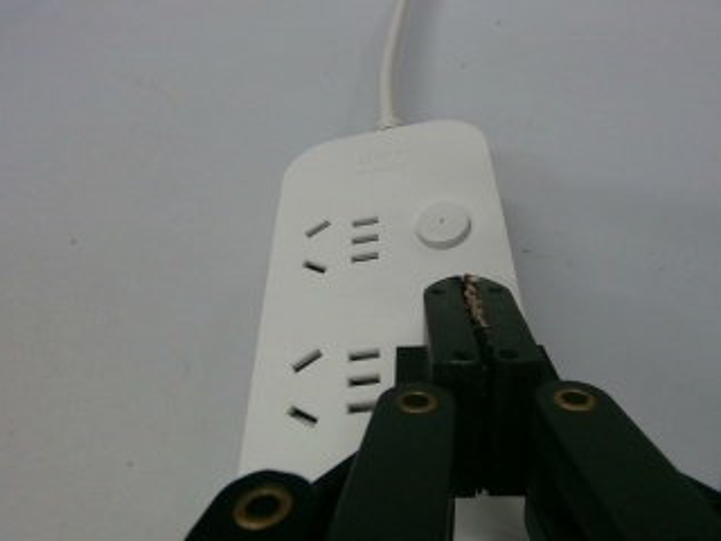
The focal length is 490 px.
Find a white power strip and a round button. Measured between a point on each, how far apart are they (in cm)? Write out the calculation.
White power strip: at (390, 219), depth ≈ 14.0 cm
Round button: at (444, 226), depth ≈ 13.2 cm
Offset in the image plane ≈ 1.5 cm
Depth offset = 14.0 - 13.2 = 0.8 cm
Total distance = √(offset in the image plane² + depth offset²) = √(1.5² + 0.8²) = 1.7 cm
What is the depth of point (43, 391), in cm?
16.7
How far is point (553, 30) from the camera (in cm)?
22.8
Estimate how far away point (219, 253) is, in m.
0.188
